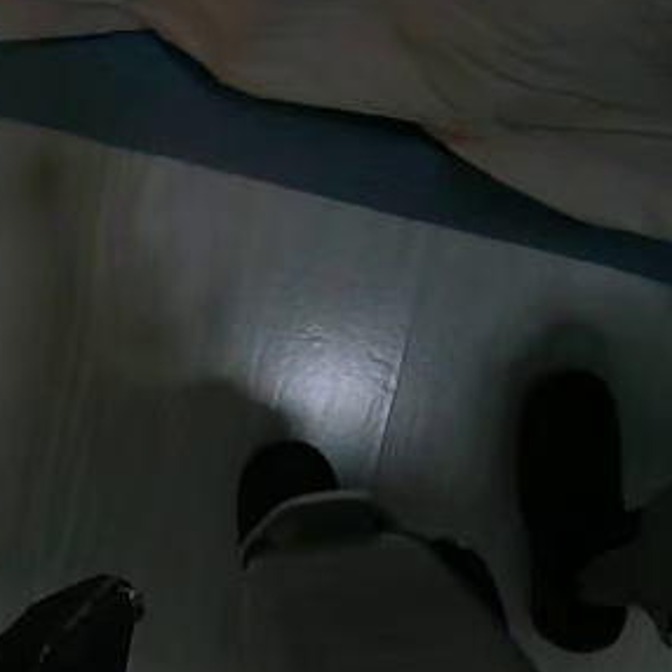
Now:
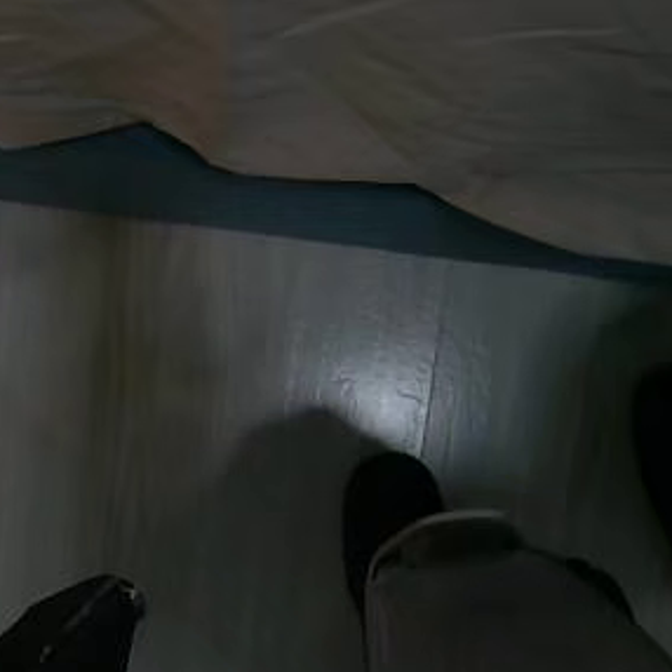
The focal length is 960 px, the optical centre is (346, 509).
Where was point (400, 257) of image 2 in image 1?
[385, 220]
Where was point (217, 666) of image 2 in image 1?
[157, 622]
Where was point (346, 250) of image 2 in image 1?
[331, 206]
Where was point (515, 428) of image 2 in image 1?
[484, 407]
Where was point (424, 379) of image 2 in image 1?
[397, 348]
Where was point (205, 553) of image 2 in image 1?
[155, 505]
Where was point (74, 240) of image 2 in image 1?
[46, 163]
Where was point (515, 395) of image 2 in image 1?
[487, 374]
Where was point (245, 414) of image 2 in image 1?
[210, 365]
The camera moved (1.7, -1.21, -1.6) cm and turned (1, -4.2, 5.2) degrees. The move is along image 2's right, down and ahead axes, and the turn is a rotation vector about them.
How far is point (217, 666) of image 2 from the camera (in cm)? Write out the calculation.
In image 1: (157, 622)
Lens distortion: small
Without the rotation = (157, 622) rotated by (-1, 4.2, -5.2) degrees = (240, 651)
Shift in x = 240 - 217 = 23 px
Pixels from centre = 240 - 346 = -106 px
Depth = (focal length × move right - pixels from centre × move ahead) / shift = (960 × 1.7 - (-106) × (-1.6)) / 23 = (1632 - 169.6) / 23 = 1462.4 / 23 = 63.6 cm
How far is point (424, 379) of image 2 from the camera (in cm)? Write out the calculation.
In image 1: (397, 348)
Lens distortion: small
Without the rotation = (397, 348) rotated by (-1, 4.2, -5.2) degrees = (453, 357)
Shift in x = 453 - 424 = 29 px
Pixels from centre = 453 - 346 = 107 px
Depth = (focal length × move right - pixels from centre × move ahead) / shift = (960 × 1.7 - 107 × (-1.6)) / 29 = (1632 - (-171.2)) / 29 = 1803.2 / 29 = 62.2 cm
